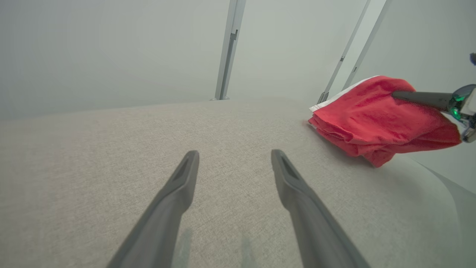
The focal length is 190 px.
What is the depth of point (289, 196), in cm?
7.8
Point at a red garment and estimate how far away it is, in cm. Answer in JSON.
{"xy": [377, 125], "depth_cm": 27.9}
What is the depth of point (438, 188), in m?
0.31
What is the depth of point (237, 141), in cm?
26.9
